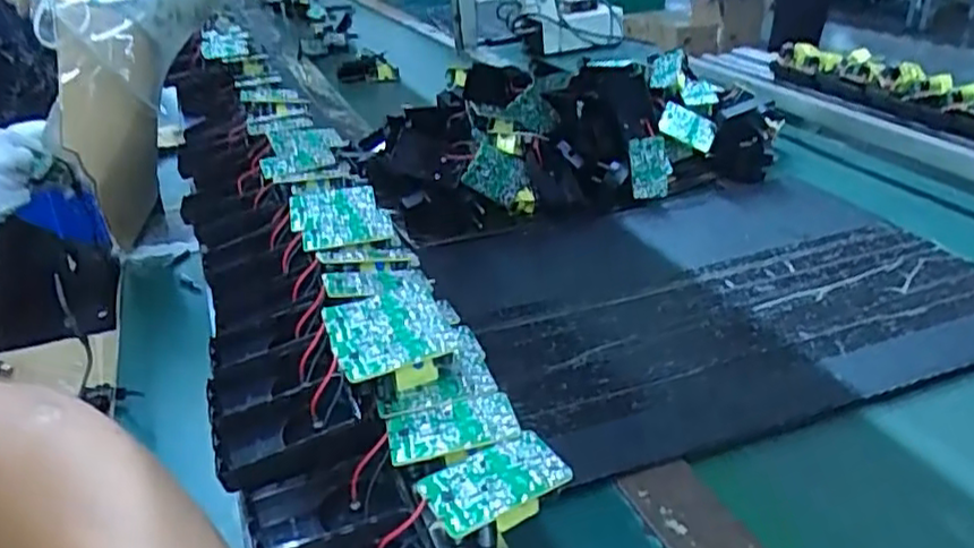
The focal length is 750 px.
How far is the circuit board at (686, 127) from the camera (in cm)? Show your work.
Opposite edges: (661, 115), (713, 140)
True span ≈ 6.6 cm
Apparent span = √((713 − 661)² + (140 − 115)²) = 58 px
Distance from the camera = focal length × true span / apparent span = 750 × 6.6 / 58 = 85.3 cm
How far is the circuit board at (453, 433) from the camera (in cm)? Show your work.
Opposite edges: (388, 445), (514, 413)
True span ≈ 6.5 cm
Apparent span = √((514 − 388)² + (445 − 413)²) = 130 px
Distance from the camera = focal length × true span / apparent span = 750 × 6.5 / 130 = 37.5 cm
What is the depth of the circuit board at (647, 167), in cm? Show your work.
Opposite edges: (650, 136), (650, 199)
True span ≈ 6.8 cm
Apparent span = 199 − 136 = 63 px
Distance from the camera = focal length × true span / apparent span = 750 × 6.8 / 63 = 81.0 cm
